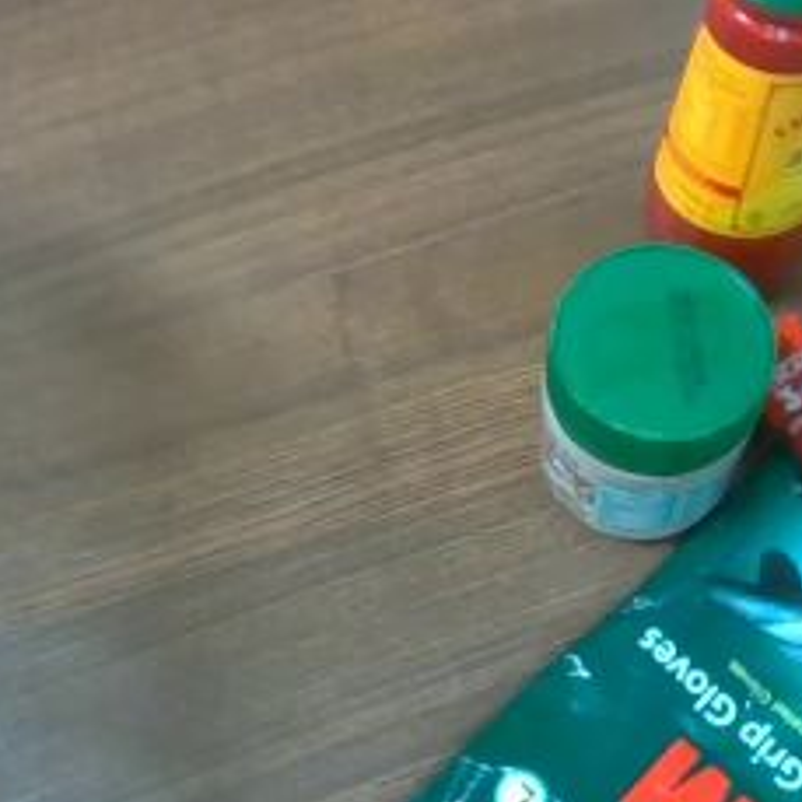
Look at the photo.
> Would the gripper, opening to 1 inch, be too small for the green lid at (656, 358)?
Yes
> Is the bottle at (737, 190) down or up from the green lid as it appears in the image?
Up
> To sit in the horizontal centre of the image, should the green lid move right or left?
Left
